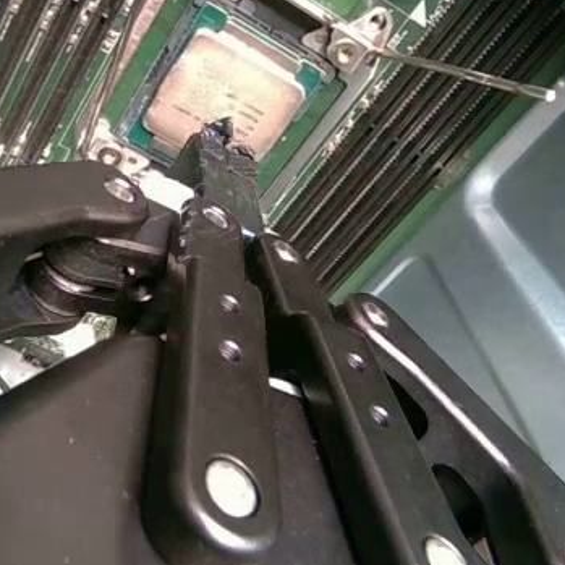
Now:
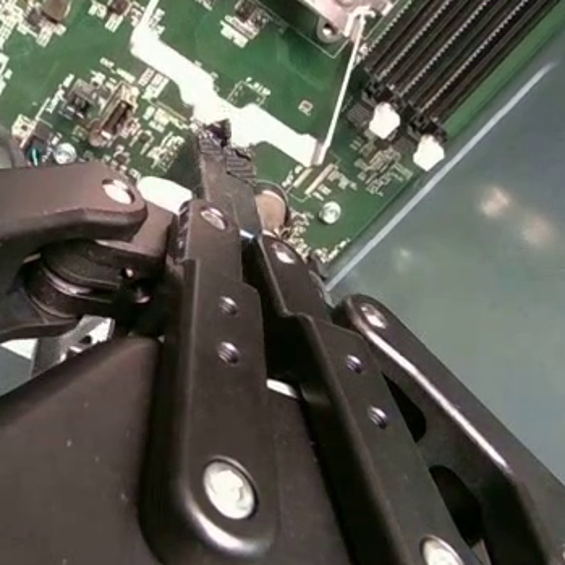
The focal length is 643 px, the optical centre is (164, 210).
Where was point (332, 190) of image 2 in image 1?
hidden
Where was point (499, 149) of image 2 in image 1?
hidden
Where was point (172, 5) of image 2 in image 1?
hidden
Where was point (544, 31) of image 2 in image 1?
[405, 228]
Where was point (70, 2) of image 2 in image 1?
out of view
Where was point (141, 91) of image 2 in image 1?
hidden
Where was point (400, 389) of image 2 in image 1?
on the gripper
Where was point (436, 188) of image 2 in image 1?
hidden
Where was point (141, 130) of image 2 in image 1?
hidden
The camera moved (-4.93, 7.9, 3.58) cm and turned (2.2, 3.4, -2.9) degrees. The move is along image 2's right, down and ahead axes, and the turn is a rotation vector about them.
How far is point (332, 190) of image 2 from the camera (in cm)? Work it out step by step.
Match in image 1: hidden, so can't triangulate
Depth ≈ 23.8 cm
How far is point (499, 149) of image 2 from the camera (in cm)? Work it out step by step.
Match in image 1: hidden, so can't triangulate
Depth ≈ 20.9 cm
